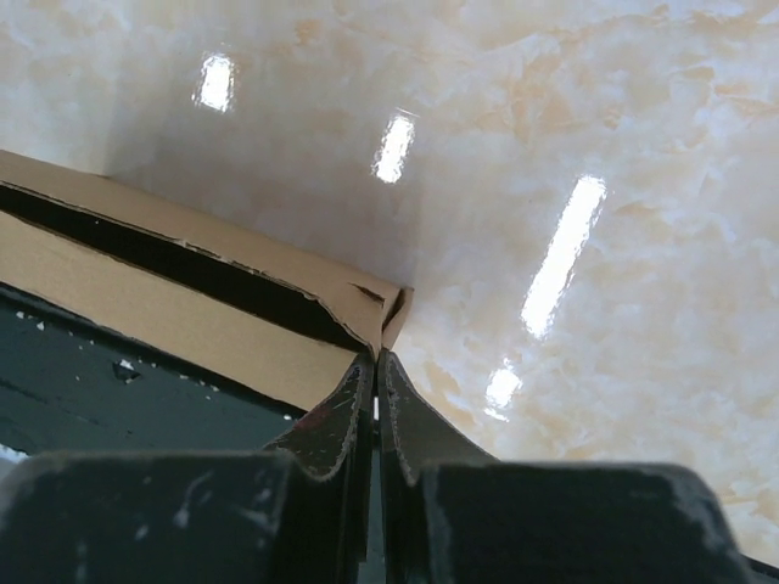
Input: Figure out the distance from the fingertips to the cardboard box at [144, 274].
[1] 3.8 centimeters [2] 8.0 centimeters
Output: 2
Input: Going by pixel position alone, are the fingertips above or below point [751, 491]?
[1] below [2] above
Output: 2
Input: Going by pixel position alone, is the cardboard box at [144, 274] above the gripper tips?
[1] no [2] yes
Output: 2
